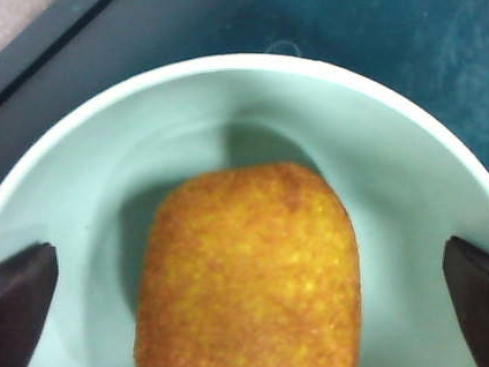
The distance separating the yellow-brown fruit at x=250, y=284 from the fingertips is 0.4 inches.
